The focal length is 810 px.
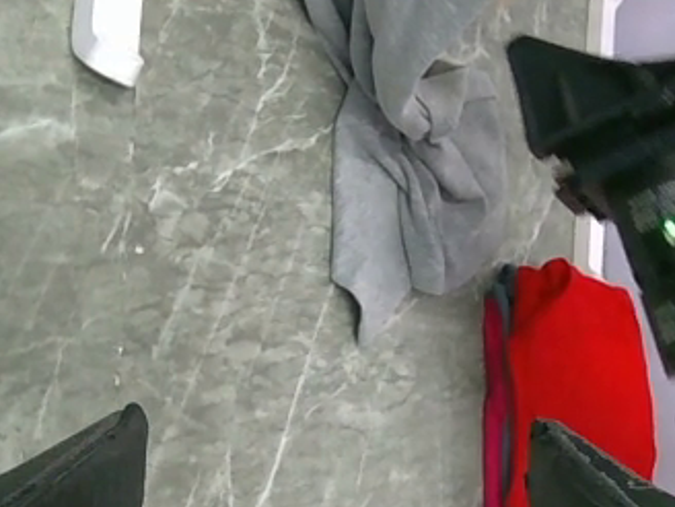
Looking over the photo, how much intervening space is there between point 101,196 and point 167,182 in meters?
0.045

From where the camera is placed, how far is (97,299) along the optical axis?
426 mm

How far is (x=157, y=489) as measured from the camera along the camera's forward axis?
1.417 feet

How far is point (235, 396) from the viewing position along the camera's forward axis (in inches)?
18.94

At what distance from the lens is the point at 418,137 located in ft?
1.874

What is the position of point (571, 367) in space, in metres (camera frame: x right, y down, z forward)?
(0.203, 0.099, 0.687)

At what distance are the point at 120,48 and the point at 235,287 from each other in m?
0.149

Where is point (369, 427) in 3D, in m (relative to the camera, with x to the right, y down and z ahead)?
(0.023, 0.123, 0.562)

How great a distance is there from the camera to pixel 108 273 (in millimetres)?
434

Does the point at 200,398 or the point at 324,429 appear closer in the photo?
the point at 200,398

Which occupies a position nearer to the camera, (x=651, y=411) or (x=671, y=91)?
(x=671, y=91)

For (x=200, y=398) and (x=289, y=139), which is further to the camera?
(x=289, y=139)

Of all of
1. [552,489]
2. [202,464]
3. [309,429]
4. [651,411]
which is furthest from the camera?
[651,411]

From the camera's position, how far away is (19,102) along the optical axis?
16.31 inches

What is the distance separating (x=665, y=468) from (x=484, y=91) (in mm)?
439

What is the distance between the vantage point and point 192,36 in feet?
1.649

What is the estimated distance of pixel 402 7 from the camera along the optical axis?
483 mm

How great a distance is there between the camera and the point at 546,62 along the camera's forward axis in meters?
0.442

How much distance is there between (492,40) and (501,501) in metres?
0.419

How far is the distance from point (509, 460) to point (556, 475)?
1.814 ft

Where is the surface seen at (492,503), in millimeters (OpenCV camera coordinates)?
(129, 206, 645)

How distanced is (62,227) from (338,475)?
243 millimetres

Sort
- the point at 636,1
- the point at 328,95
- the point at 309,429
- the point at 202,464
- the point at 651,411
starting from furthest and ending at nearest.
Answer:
the point at 636,1 > the point at 651,411 > the point at 328,95 > the point at 309,429 > the point at 202,464
